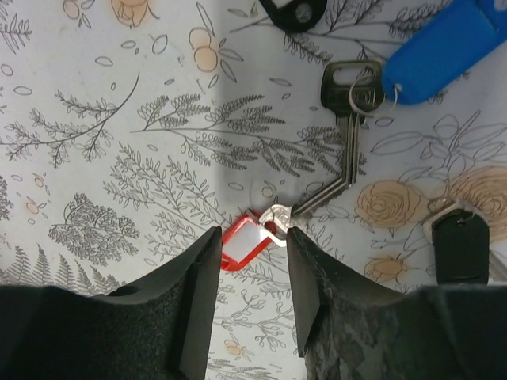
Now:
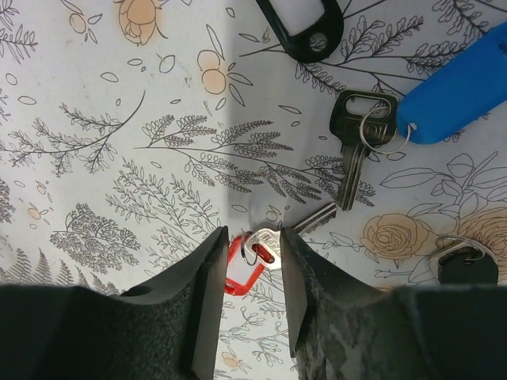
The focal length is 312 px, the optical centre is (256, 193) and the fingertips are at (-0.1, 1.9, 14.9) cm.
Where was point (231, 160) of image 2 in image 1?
[226, 137]
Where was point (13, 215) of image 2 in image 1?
[11, 211]
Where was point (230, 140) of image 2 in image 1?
[223, 117]
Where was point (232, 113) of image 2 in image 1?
[225, 90]
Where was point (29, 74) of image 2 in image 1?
[25, 64]
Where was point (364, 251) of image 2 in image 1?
[359, 221]
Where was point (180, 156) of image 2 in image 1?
[175, 137]
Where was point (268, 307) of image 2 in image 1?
[269, 288]
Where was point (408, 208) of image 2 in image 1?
[399, 174]
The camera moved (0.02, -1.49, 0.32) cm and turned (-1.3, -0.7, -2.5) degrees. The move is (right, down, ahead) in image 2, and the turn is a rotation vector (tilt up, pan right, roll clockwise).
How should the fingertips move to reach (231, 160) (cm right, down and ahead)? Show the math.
Same point in image 1: (226, 137)
Lens distortion: small
Without the rotation = (226, 137) rotated by (1.3, 0.7, 2.5) degrees = (232, 129)
Parallax in y = 129 - 160 = -31 px
Pixels from centre = 129 - 193 = -64 px
Depth = (focal length * move down - pixels from centre * move ahead) / parallax = (312 * (-1.49) - (-64) * 0.32) / (-31) = (-464.88 - (-20.48)) / (-31) = -444.4 / (-31) = 14.3 cm
Right of the camera = (x - centre x) * depth / focal length = (231 - 256) * 14.3 / 312 = -1.1 cm
Down from the camera = (y - centre y) * depth / focal length = (160 - 193) * 14.3 / 312 = -1.5 cm
Offset = (right, down, depth) - fingertips = (-1.1, -1.5, 14.3) - (-0.1, 1.9, 14.9) = (-1.0, -3.4, -0.6) cm
Is that point where the fingertips would close? no
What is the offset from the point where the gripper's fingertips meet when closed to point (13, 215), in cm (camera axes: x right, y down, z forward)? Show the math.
Same point in image 1: (11, 211)
Lens distortion: small
Without the rotation = (11, 211) rotated by (1.3, 0.7, 2.5) degrees = (17, 193)
Parallax in y = 193 - 215 = -22 px
Pixels from centre = 193 - 193 = 0 px
Depth = (focal length * move down - pixels from centre * move ahead) / parallax = (312 * (-1.49) - 0 * 0.32) / (-22) = (-464.88 - 0) / (-22) = -464.88 / (-22) = 21.1 cm
Right of the camera ~ -16.7 cm
Down from the camera ~ 1.5 cm
Offset = (right, down, depth) - fingertips = (-16.7, 1.5, 21.1) - (-0.1, 1.9, 14.9) = (-16.6, -0.4, 6.2) cm
Is that point where the fingertips would close? no
